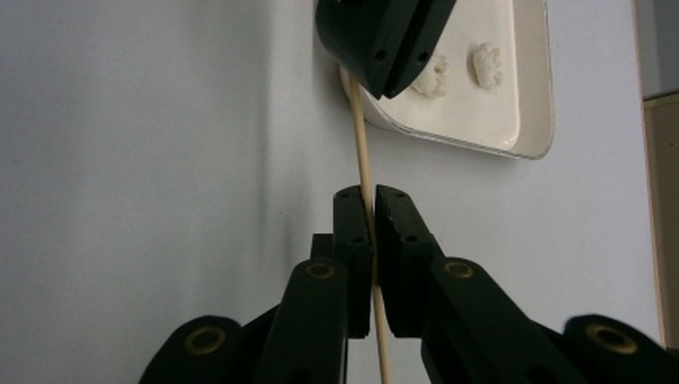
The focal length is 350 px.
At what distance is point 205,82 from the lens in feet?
0.36

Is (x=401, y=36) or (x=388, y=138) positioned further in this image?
(x=388, y=138)

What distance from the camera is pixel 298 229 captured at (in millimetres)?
125

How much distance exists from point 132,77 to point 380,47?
0.07 metres

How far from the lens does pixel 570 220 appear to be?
0.25m

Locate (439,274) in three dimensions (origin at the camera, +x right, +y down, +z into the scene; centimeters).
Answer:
(1.9, 1.5, 6.3)

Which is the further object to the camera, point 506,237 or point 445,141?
point 506,237

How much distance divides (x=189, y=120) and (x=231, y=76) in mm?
22

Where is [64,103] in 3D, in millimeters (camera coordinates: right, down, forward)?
(-71, -23, 90)

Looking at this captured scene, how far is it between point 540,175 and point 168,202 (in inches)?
8.79

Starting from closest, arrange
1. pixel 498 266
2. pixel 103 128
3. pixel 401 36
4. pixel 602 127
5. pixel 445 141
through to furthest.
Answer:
pixel 401 36, pixel 103 128, pixel 445 141, pixel 498 266, pixel 602 127

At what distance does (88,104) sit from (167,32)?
32 mm

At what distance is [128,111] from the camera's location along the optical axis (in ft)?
0.32

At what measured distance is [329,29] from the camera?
7.4 cm

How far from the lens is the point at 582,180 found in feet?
0.87

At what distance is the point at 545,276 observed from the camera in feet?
0.72

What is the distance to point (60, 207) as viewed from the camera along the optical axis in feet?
0.29

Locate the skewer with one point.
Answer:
(361, 135)
